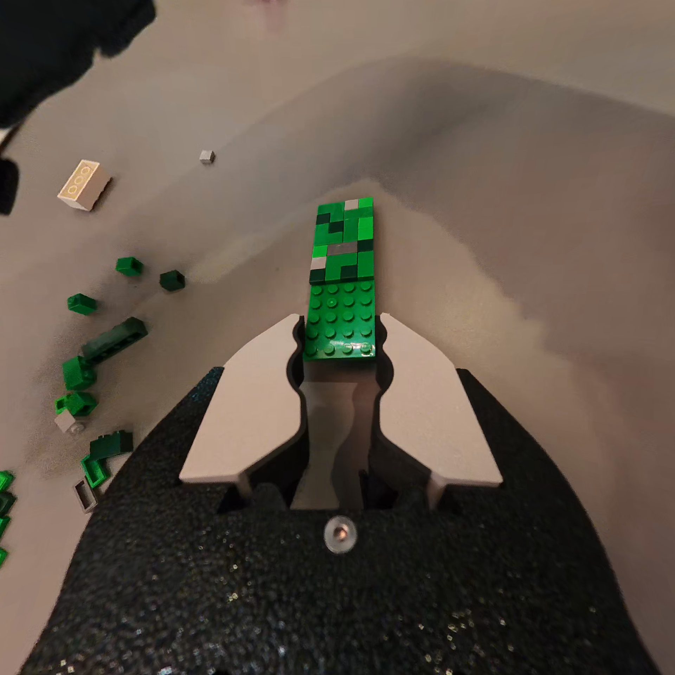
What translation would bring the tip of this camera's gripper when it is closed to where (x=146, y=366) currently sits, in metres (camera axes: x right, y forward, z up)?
(-0.106, 0.013, -0.025)

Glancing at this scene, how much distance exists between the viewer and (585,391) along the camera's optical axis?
4.94 inches

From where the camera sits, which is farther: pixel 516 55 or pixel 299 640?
pixel 516 55

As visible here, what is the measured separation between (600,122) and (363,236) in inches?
6.17

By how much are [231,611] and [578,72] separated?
29.5 cm

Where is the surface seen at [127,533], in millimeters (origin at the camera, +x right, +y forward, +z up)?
(-39, 53, -36)

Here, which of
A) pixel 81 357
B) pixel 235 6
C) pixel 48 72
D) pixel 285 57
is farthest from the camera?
pixel 235 6

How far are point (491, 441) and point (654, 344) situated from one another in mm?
121

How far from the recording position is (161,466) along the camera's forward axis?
0.210ft

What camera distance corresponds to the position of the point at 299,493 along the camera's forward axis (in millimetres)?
129

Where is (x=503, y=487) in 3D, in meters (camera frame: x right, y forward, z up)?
(0.036, 0.061, -0.032)

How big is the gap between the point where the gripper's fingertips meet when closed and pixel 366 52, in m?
0.210

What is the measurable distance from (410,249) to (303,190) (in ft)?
0.257

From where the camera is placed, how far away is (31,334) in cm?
17.3

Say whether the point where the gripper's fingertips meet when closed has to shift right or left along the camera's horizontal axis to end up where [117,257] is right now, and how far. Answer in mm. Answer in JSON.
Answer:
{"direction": "left", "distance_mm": 142}

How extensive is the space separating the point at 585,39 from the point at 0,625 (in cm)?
45.3

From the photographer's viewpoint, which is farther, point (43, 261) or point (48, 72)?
point (43, 261)

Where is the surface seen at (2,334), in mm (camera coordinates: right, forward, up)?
(-207, 175, 2)

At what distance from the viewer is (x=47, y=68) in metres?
0.080

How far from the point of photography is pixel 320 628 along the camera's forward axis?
0.131ft

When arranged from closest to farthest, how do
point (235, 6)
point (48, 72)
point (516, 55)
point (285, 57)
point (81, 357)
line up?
point (48, 72)
point (81, 357)
point (516, 55)
point (285, 57)
point (235, 6)

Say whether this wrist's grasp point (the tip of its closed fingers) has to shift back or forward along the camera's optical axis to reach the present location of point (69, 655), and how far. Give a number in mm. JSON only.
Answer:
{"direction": "back", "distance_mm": 104}

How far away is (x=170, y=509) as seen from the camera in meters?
0.056

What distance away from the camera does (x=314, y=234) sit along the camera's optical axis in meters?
0.168

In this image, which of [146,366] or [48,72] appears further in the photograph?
[146,366]

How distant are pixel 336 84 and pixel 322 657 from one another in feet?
0.905

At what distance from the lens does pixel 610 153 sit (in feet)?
0.516
